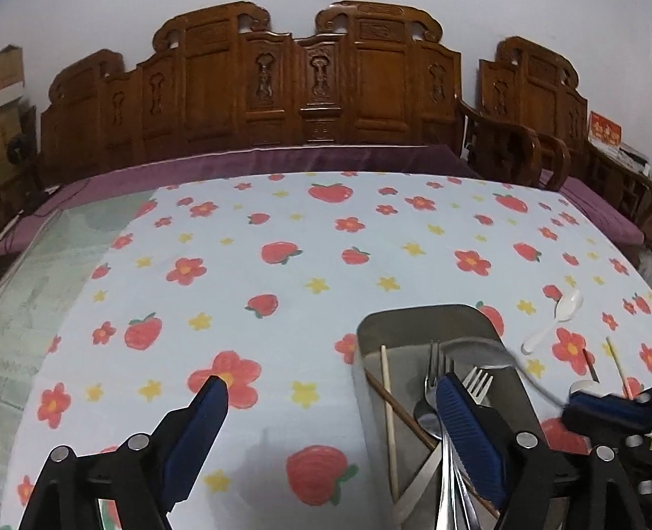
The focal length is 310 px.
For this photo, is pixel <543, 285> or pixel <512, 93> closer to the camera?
Pixel <543, 285>.
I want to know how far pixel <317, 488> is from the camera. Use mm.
180 mm.
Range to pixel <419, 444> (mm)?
203 mm.
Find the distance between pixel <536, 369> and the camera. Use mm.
253 mm.
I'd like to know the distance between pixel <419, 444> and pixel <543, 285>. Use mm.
302 mm.
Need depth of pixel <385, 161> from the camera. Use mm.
1017 mm.
